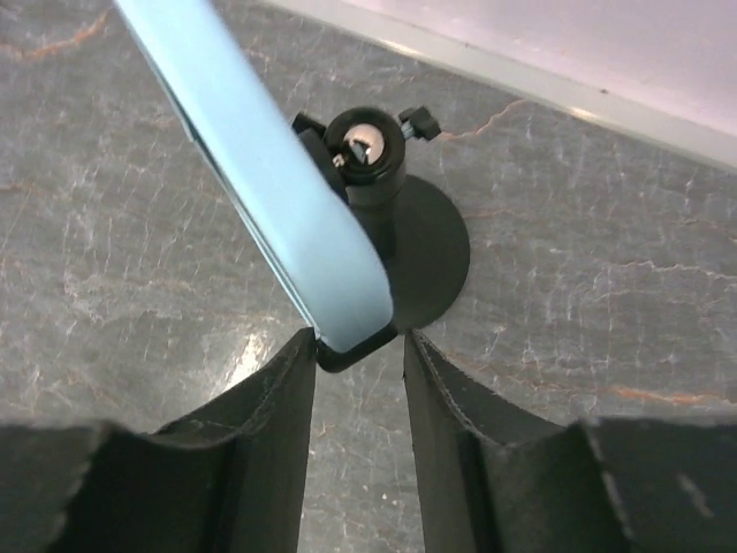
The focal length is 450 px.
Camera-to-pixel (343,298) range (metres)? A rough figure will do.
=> 0.10 m
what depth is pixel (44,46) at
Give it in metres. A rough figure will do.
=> 0.37 m
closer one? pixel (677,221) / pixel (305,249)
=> Pixel (305,249)
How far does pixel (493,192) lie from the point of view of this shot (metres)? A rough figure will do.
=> 0.31 m
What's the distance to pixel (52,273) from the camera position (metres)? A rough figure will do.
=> 0.34 m
